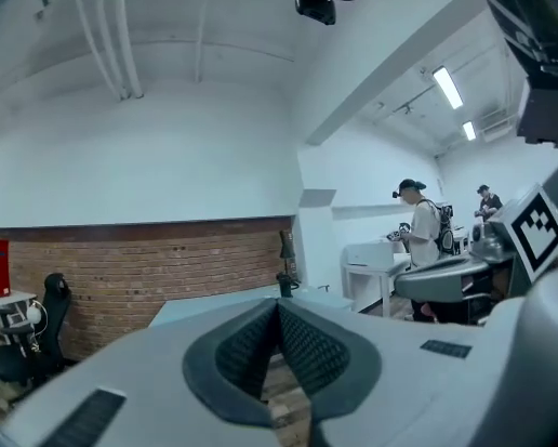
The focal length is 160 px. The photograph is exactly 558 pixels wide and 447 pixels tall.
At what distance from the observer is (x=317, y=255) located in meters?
1.598

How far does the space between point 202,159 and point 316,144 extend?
45.73 inches

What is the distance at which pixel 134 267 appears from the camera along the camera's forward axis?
1.114 meters

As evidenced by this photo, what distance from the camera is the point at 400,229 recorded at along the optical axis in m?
2.449

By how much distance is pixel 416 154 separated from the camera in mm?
3345

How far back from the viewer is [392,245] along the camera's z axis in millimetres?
1417

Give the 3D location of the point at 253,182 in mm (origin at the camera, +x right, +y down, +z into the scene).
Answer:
(-239, -388, 1495)

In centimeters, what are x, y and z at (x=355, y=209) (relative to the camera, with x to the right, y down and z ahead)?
(104.4, -18.6, 211.9)

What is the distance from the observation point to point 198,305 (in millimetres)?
1098

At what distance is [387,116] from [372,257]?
2.639 meters

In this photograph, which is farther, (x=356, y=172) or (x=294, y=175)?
(x=356, y=172)

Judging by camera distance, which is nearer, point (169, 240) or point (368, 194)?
point (169, 240)

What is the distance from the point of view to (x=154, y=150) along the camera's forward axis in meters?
1.169

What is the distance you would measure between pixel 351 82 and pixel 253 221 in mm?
1475

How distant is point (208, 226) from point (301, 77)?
1.903 m

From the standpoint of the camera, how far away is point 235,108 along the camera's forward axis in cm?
152.9

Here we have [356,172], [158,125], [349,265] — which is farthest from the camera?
[356,172]

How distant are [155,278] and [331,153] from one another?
239.8cm

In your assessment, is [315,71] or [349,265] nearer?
[315,71]

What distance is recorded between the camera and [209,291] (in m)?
1.340

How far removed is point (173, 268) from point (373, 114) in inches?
143.40

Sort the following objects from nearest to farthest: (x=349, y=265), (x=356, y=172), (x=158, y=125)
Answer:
(x=158, y=125) → (x=349, y=265) → (x=356, y=172)

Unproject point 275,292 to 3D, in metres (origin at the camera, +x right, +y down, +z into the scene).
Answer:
(-0.030, 0.576, 1.304)
